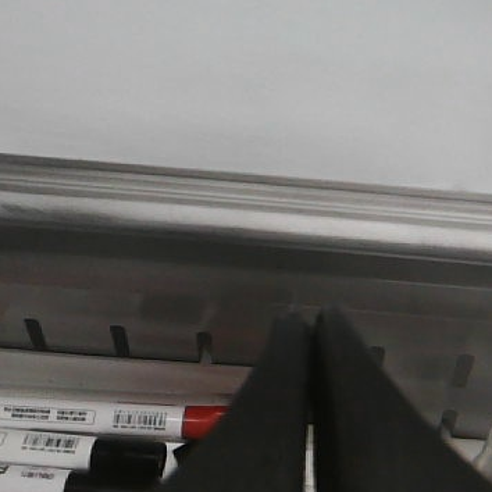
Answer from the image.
The range from the camera to the marker at 166,421 is 31.4cm.
